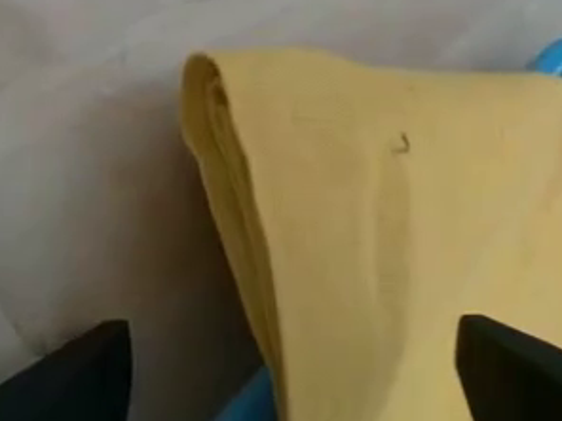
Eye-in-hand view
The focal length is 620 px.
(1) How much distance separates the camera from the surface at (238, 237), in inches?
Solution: About 3.8 inches.
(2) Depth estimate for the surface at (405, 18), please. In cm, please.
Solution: Depth: 17.9 centimeters.
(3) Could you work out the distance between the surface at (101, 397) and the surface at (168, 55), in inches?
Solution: Roughly 2.6 inches in a straight line.
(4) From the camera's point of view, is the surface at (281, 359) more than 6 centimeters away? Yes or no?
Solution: yes
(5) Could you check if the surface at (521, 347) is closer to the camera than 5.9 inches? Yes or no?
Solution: yes
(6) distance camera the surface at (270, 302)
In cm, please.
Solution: That's 9.6 centimeters.
